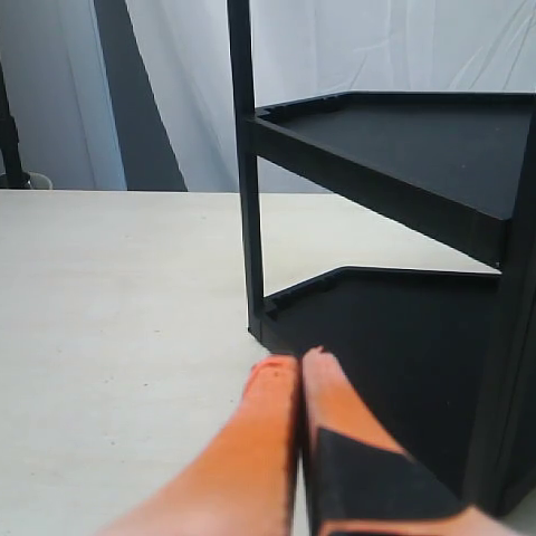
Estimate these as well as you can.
To be in line with the stand at (491, 374), the fingertips should slide 89 mm right.
The fingertips would draw even with the stand at (491, 374) after a forward move of 118 mm.
